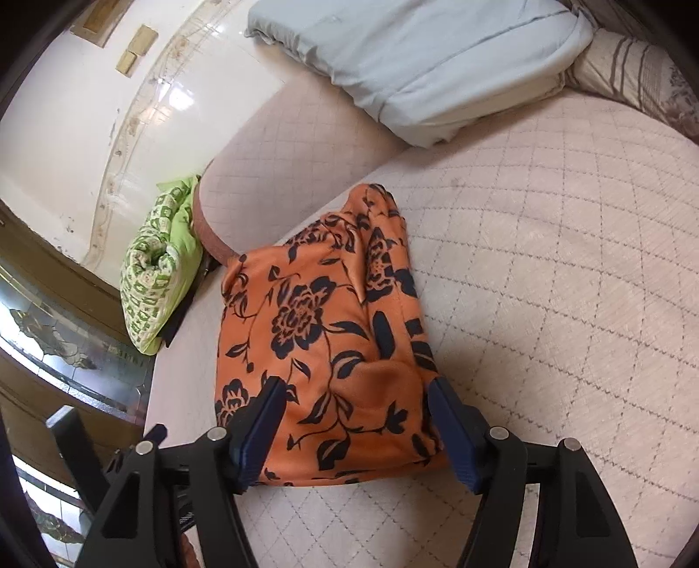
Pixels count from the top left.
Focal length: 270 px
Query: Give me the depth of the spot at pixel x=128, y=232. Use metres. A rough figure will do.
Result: 0.81
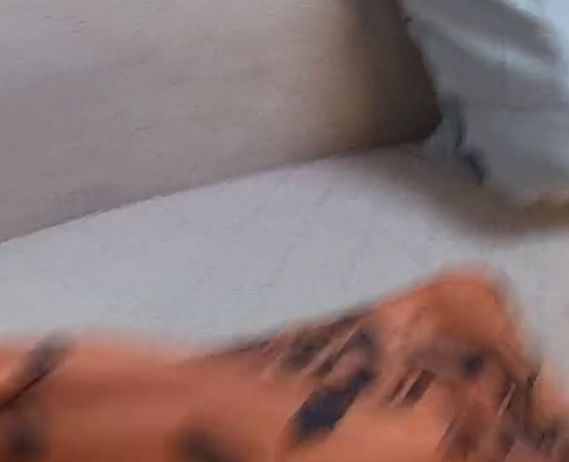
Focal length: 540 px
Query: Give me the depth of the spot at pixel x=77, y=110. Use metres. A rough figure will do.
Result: 0.28
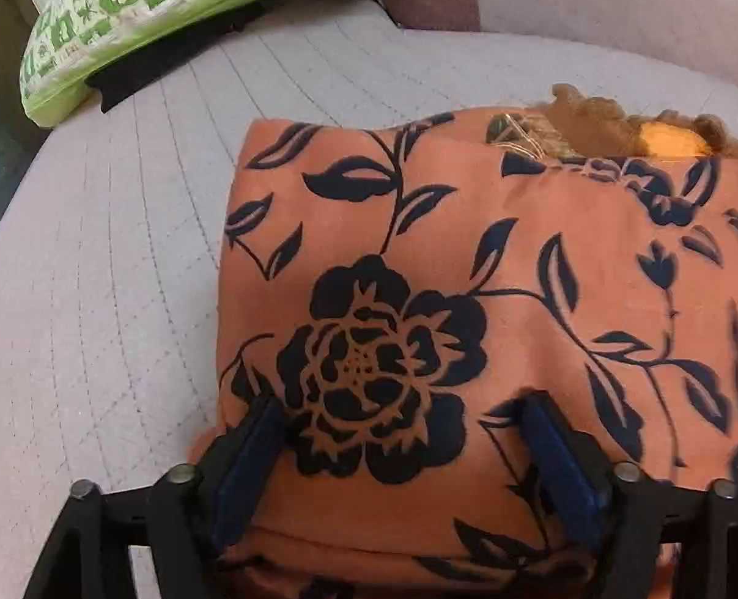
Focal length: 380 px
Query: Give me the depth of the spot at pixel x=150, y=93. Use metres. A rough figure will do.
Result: 0.30
